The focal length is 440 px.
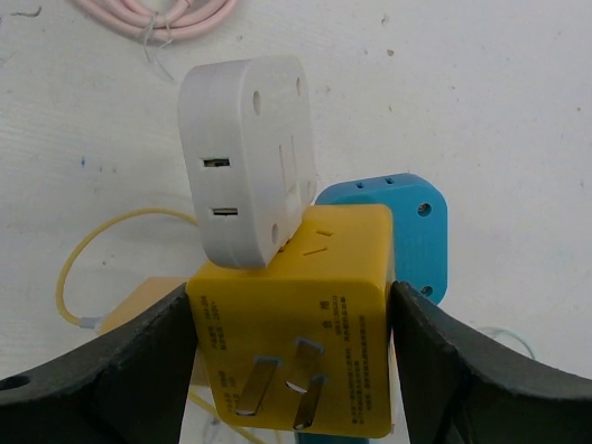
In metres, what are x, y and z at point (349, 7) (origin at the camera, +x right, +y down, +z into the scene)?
(0.042, -0.171, 0.343)

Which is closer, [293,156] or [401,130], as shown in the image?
[293,156]

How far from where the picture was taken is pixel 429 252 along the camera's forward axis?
18.5cm

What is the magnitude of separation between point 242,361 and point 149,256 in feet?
0.582

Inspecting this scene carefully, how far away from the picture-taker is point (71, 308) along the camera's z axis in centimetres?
27.4

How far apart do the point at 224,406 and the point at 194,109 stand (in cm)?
9.3

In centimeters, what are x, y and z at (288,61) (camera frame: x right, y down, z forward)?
(-0.2, -4.9, 13.3)

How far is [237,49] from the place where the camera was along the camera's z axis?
309 millimetres

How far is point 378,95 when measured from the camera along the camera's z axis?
1.162ft

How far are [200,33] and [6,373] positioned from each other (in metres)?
0.237

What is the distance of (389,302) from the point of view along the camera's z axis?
13.1 cm

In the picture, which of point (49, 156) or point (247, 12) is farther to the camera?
point (247, 12)

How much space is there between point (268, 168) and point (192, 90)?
0.027 m

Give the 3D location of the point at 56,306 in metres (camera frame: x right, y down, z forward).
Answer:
(-0.144, 0.051, 0.271)

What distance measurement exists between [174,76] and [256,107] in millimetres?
207

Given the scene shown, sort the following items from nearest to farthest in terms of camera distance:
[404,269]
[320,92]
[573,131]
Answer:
[404,269] < [320,92] < [573,131]

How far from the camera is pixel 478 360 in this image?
0.265 feet

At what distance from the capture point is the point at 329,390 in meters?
0.130

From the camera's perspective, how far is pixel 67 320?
273mm

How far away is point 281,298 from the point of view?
0.396 feet

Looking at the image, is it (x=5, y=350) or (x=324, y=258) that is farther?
(x=5, y=350)

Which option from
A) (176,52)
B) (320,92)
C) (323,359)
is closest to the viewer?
(323,359)

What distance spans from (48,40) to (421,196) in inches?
9.42
